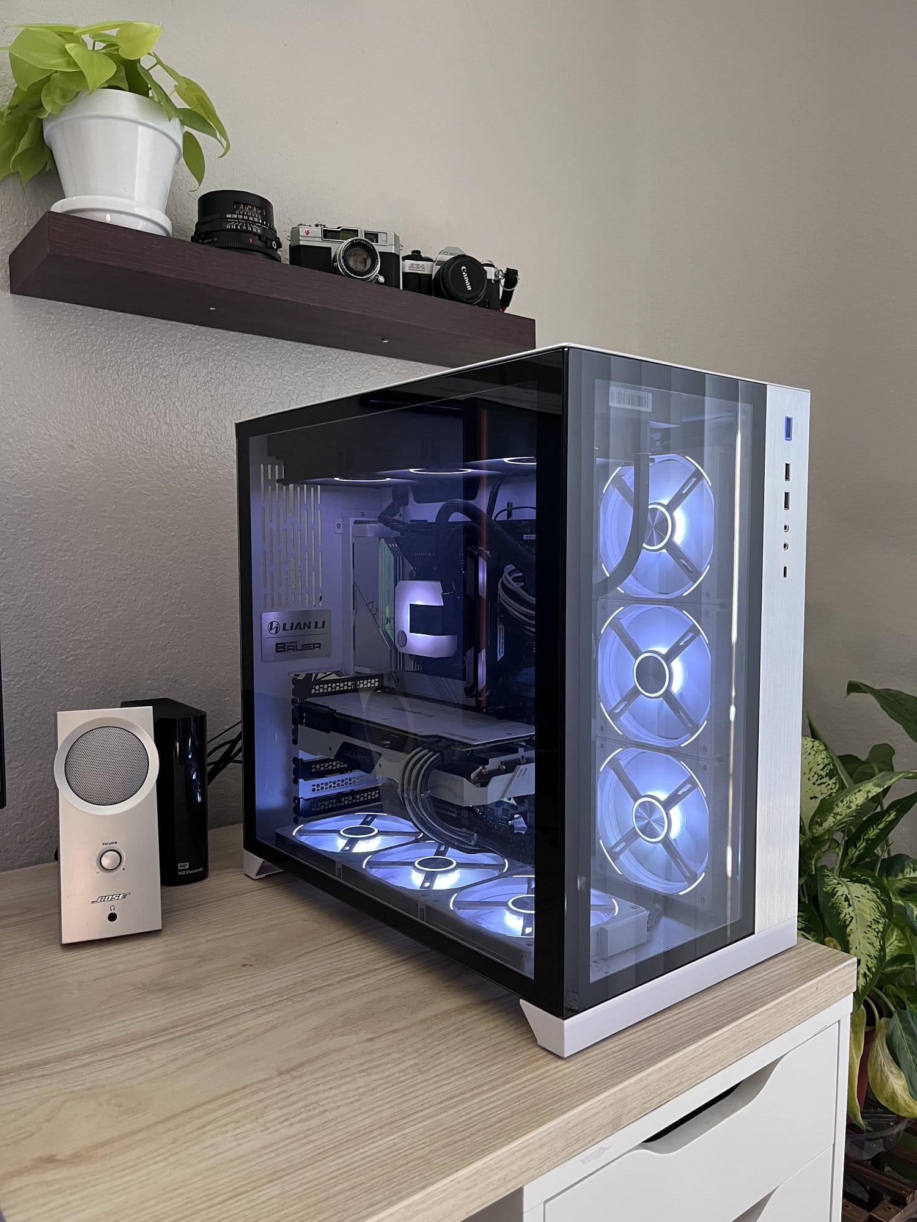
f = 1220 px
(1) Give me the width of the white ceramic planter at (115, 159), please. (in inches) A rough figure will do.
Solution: around 5 in
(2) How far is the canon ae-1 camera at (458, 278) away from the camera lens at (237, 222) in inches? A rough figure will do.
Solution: around 10 in
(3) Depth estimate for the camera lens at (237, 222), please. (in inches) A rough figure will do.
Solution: around 45 in
